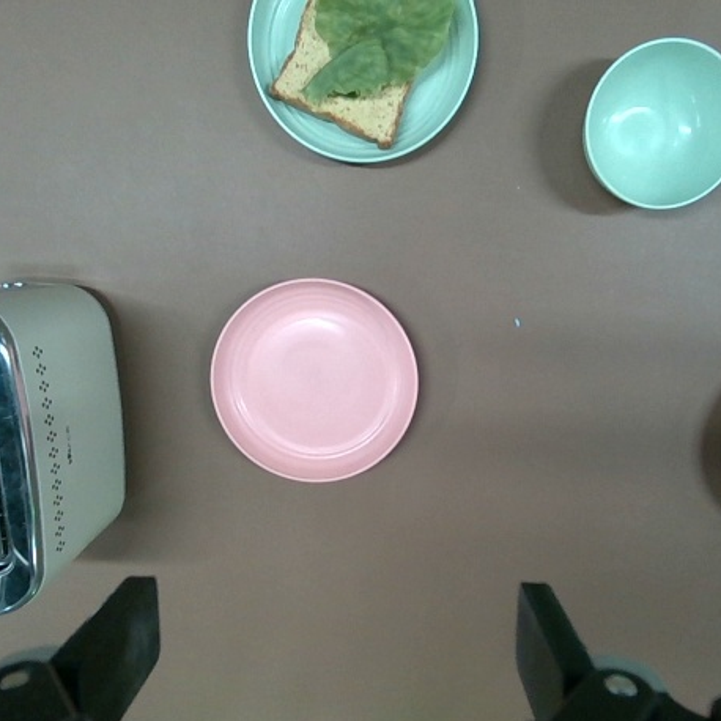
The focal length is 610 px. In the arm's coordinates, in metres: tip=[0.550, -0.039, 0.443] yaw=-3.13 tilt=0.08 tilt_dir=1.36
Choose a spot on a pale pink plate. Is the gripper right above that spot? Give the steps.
Pale pink plate: at (317, 381)
Where the gripper would land: (375, 375)
Error right in the picture ≈ -0.058 m
Error up in the picture ≈ -0.005 m
Picture right, in the arm's axes = (cos(yaw), sin(yaw)) = (cos(-3.13), sin(-3.13)) = (-1.000, -0.012)
Picture up, in the arm's axes = (-sin(yaw), cos(yaw)) = (0.012, -1.000)
Move = error right · picture right + error up · picture up = -0.058 · (-1.000, -0.012) + (-0.005) · (0.012, -1.000) = (0.058, 0.006) m
Goal = tip + move = (0.550, -0.039) + (0.058, 0.006) = (0.608, -0.033) m
Length of the move = √(0.058² + 0.006²) = 0.058 m
Lined up (within 0.02 m)? 0.058 ≥ 0.02, so no
